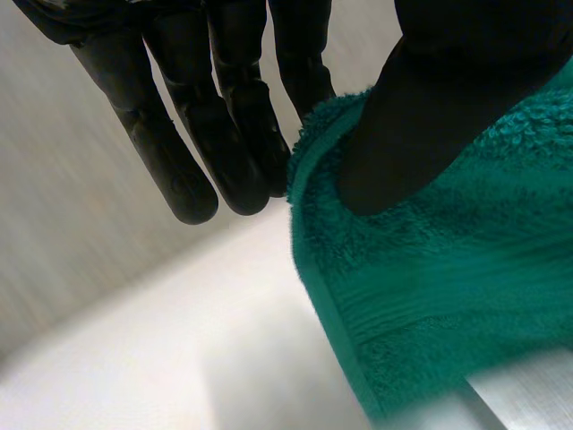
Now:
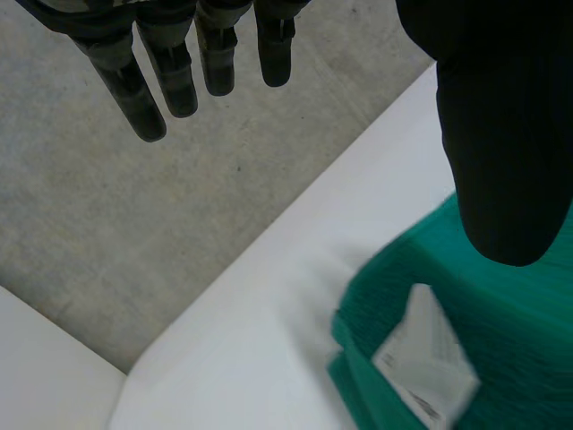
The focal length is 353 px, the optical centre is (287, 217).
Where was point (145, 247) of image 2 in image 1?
[53, 245]
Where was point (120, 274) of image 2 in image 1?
[18, 266]
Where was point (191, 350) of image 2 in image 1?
[70, 360]
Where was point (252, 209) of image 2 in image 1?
[172, 233]
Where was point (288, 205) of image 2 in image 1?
[207, 238]
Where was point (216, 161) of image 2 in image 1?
[149, 182]
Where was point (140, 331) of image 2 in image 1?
[21, 328]
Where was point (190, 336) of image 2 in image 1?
[74, 345]
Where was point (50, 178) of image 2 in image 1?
out of view
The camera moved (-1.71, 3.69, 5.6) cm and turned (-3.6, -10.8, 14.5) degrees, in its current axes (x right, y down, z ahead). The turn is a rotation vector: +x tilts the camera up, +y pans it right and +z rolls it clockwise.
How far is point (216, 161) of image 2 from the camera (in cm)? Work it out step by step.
In image 1: (149, 182)
Lens distortion: small
Without the rotation = (149, 182) rotated by (3.6, 10.8, -14.5) degrees = (213, 188)
Disparity in y = 188 - 161 = 27 px
Pixels from centre = 188 - 217 = -29 px
Depth = (focal length * move down - pixels from centre * move ahead) / disparity = (353 * 3.69 - (-29) * 5.6) / 27 = (1302.57 - (-162.4)) / 27 = 1464.97 / 27 = 54.3 cm
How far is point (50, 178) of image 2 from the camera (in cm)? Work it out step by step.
In image 1: out of view, so can't triangulate
Depth: about 49.7 cm
